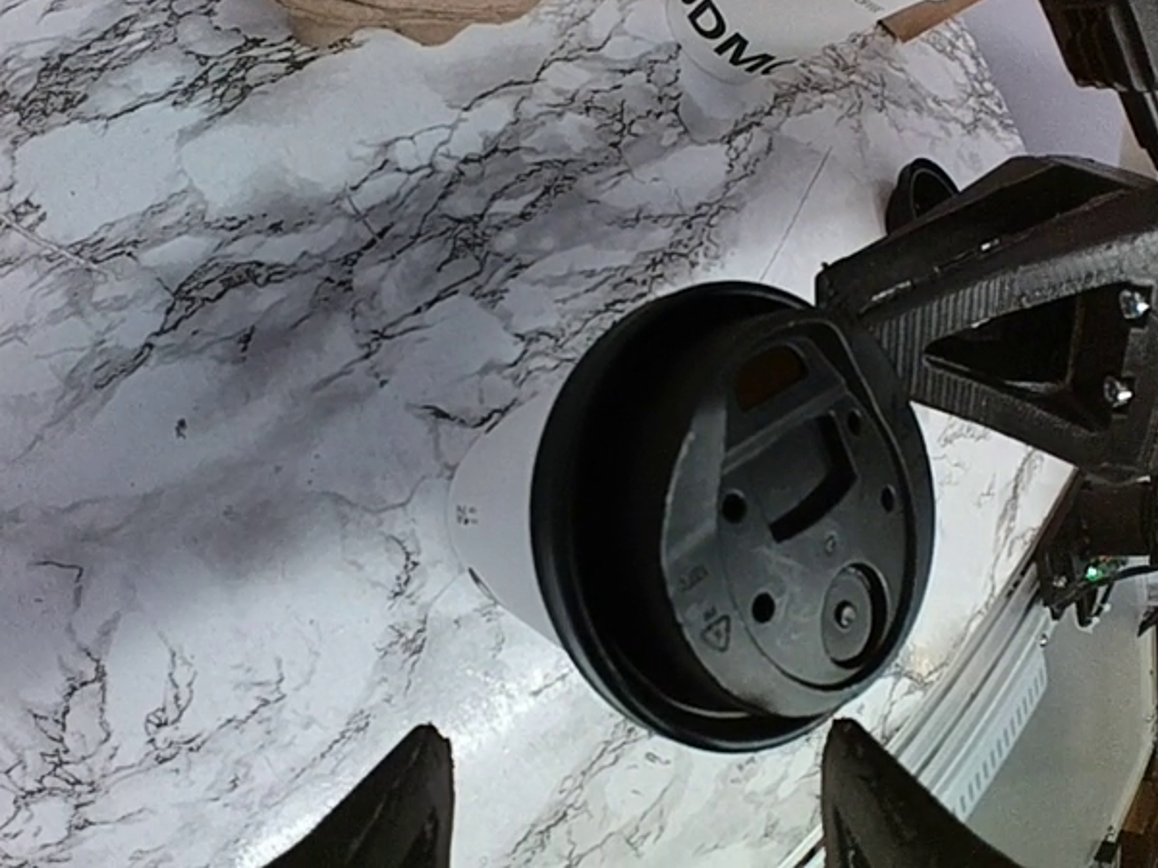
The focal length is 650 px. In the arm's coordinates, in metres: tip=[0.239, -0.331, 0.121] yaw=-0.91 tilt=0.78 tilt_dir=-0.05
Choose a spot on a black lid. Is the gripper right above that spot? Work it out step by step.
Black lid: pixel (736, 502)
Spot straight below the gripper: (437, 635)
Gap right in the picture ≈ 0.015 m
Gap up in the picture ≈ 0.040 m
Picture right, in the arm's axes = (cos(yaw), sin(yaw)) = (cos(-0.91), sin(-0.91)) = (0.614, -0.790)
Picture up, in the arm's axes = (-sin(yaw), cos(yaw)) = (0.790, 0.614)
Move = gap right × picture right + gap up × picture up = 0.015 × (0.614, -0.790) + 0.040 × (0.790, 0.614) = (0.041, 0.013) m
Target = tip + move = (0.239, -0.331) + (0.041, 0.013) = (0.280, -0.318) m
Length of the move = √(0.041² + 0.013²) = 0.043 m
Lined up (within 0.02 m)? 0.043 ≥ 0.02, so no
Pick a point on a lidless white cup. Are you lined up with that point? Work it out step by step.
Lidless white cup: pixel (753, 8)
Spot straight below the gripper: (437, 635)
Gap right in the picture ≈ 0.103 m
Gap up in the picture ≈ 0.239 m
Picture right, in the arm's axes = (cos(yaw), sin(yaw)) = (cos(-0.91), sin(-0.91)) = (0.614, -0.790)
Picture up, in the arm's axes = (-sin(yaw), cos(yaw)) = (0.790, 0.614)
Move = gap right × picture right + gap up × picture up = 0.103 × (0.614, -0.790) + 0.239 × (0.790, 0.614) = (0.252, 0.065) m
Target = tip + move = (0.239, -0.331) + (0.252, 0.065) = (0.491, -0.266) m
Length of the move = √(0.252² + 0.065²) = 0.260 m
Lined up (within 0.02 m)? 0.260 ≥ 0.02, so no
